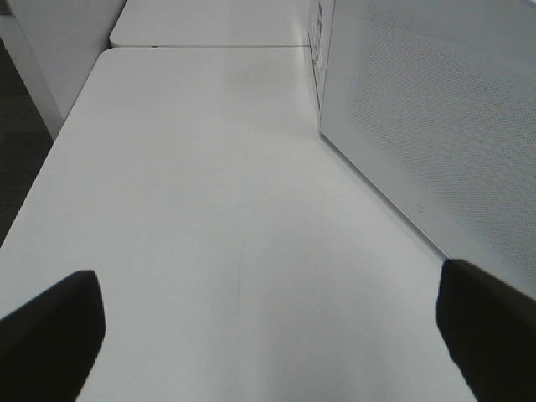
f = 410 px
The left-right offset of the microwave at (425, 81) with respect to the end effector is 13.8 cm to the right.
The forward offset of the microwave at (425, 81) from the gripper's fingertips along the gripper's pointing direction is 25.7 cm.
